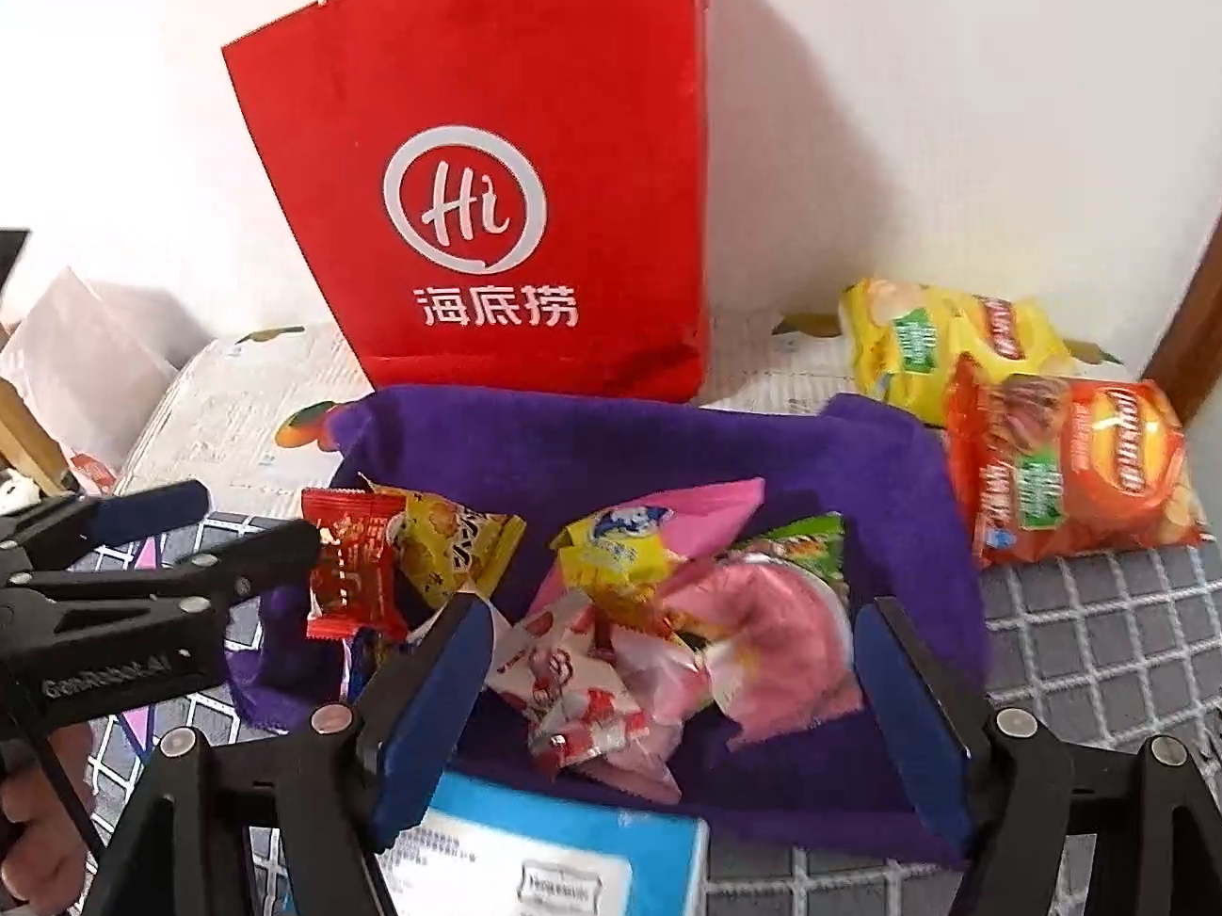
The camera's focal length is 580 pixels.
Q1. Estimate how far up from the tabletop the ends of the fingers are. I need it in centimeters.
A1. 14.2 centimetres.

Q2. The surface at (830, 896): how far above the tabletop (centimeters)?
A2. 0.0 centimetres.

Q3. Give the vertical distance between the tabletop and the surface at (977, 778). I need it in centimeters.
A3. 19.5 centimetres.

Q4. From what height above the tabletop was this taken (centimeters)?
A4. 26.5 centimetres.

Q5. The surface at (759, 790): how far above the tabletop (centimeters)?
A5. 0.0 centimetres.

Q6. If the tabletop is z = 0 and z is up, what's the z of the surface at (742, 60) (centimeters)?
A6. 18.8 centimetres.

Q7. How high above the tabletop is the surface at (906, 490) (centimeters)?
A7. 3.1 centimetres.

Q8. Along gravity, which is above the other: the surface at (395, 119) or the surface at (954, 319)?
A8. The surface at (395, 119).

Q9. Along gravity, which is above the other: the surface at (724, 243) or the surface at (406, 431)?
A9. The surface at (724, 243).

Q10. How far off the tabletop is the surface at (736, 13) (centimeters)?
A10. 22.0 centimetres.

